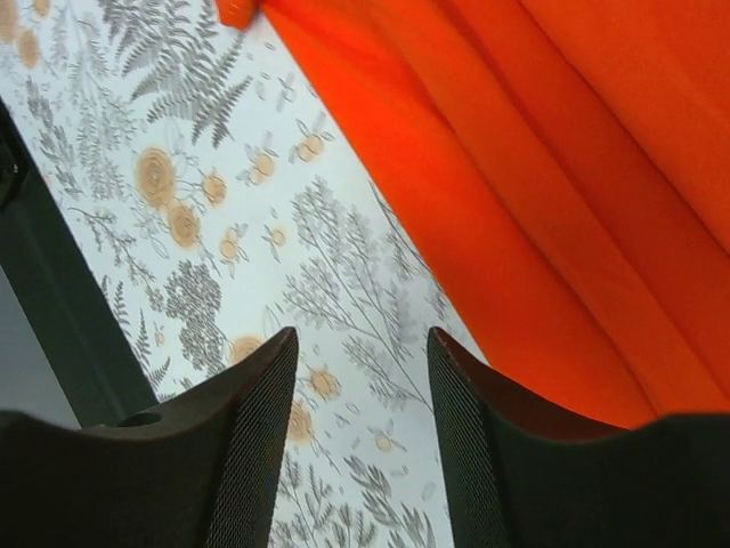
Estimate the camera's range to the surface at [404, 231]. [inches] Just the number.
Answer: 8.9
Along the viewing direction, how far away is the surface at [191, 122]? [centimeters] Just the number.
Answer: 28.3
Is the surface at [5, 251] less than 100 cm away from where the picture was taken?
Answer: yep
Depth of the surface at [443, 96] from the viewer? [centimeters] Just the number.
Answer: 19.5
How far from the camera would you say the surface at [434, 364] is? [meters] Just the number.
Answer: 0.139
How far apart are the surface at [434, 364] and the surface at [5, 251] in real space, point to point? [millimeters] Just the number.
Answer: 471
